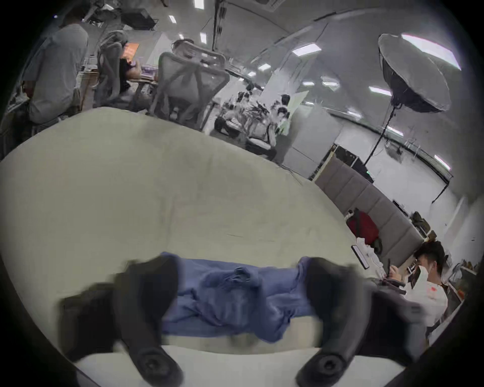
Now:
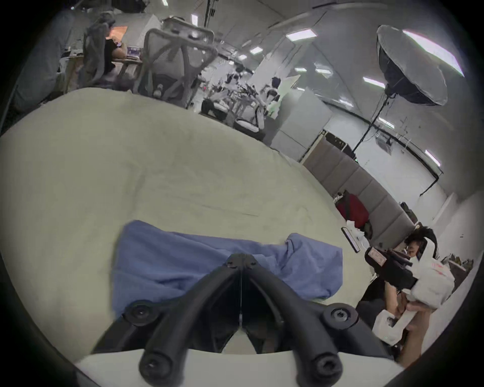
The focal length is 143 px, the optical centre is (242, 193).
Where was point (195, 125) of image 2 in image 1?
[213, 150]
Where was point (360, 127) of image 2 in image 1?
[370, 138]
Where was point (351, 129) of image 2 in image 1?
[361, 141]
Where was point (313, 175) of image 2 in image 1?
[325, 193]
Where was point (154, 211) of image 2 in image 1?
[187, 240]
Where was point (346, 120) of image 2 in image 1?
[356, 131]
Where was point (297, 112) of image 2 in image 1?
[308, 128]
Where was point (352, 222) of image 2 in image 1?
[362, 239]
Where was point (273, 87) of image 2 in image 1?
[283, 104]
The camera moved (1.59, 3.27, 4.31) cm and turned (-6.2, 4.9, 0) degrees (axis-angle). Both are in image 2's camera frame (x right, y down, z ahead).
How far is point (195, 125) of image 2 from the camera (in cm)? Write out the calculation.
In image 1: (213, 150)
Lens distortion: too large to triangulate
Estimated depth ≈ 61.0 cm
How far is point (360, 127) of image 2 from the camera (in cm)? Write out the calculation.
In image 1: (370, 138)
Lens distortion: too large to triangulate
Estimated depth ≈ 487.6 cm
